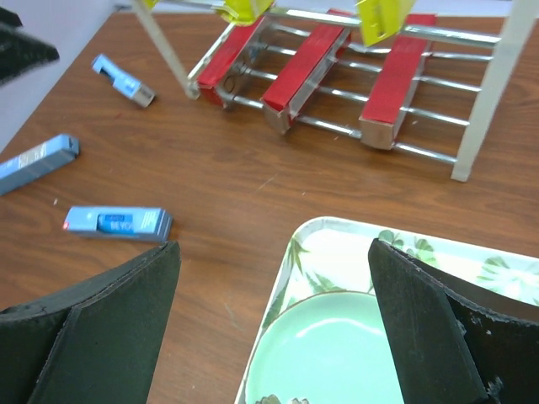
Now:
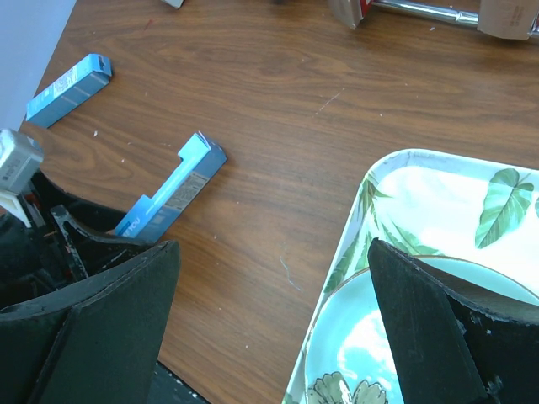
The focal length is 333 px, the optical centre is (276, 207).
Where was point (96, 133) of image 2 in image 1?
[56, 201]
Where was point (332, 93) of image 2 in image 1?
[268, 177]
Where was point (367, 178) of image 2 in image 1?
[294, 238]
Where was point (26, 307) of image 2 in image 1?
on the gripper
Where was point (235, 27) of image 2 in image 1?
[193, 125]
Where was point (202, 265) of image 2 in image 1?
hidden
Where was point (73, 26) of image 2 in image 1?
[43, 111]
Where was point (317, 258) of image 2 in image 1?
[255, 303]
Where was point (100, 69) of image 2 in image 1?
[69, 147]
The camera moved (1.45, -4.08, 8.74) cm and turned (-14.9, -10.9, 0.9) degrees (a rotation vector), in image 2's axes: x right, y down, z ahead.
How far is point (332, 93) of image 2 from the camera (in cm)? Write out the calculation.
Match in image 1: (268, 177)
Lens distortion: small
Without the rotation = (268, 177) rotated by (14.9, 10.9, -0.9) degrees = (332, 84)
Disparity in y = 84 - 93 = -9 px, too small to triangulate
Depth by eye ~ 35.3 cm
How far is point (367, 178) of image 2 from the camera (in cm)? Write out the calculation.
Match in image 1: (294, 238)
Lens distortion: small
Without the rotation = (294, 238) rotated by (14.9, 10.9, -0.9) degrees = (360, 149)
Disparity in y = 149 - 178 = -29 px
Pixels from centre = 149 - 207 = -58 px
Depth = (focal length * move down - pixels from centre * move ahead) / disparity = (333 * (-4.08) - (-58) * 8.74) / (-29) = (-1358.64 - (-506.92)) / (-29) = -851.72 / (-29) = 29.4 cm
